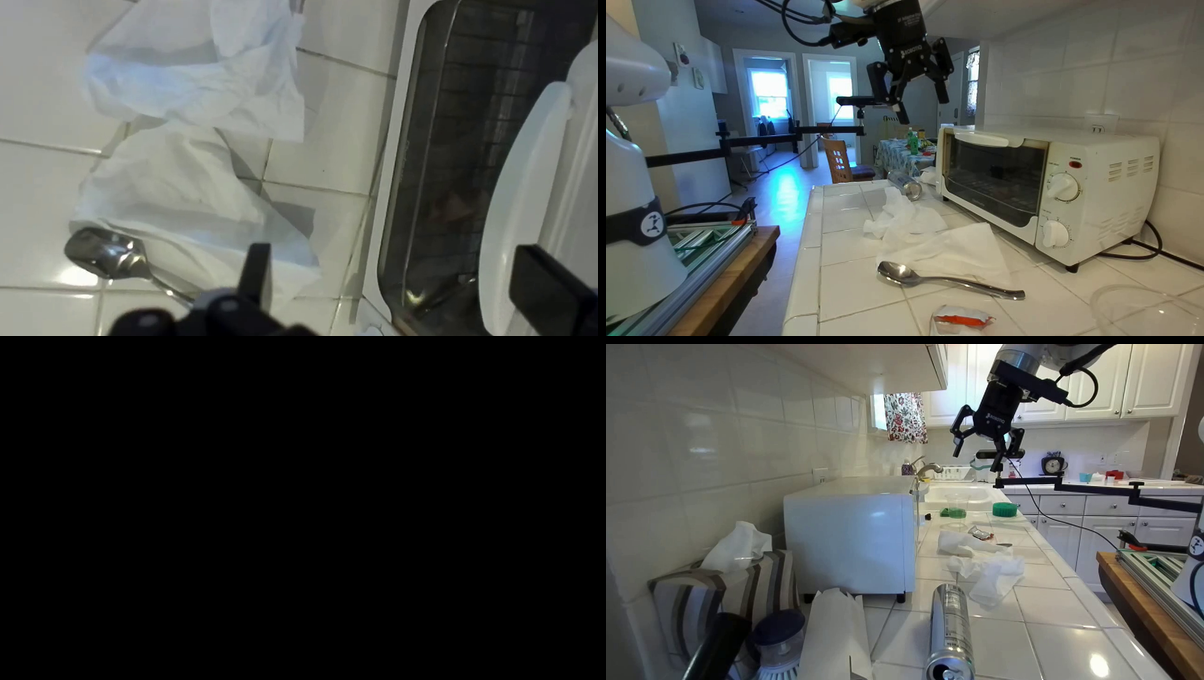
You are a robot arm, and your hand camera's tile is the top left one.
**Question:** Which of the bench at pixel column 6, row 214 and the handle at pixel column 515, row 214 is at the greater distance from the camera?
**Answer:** bench

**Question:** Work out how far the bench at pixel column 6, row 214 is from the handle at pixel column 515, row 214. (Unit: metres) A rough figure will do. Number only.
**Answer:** 0.34

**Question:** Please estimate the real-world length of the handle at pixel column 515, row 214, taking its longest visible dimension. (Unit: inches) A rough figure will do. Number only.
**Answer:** 6

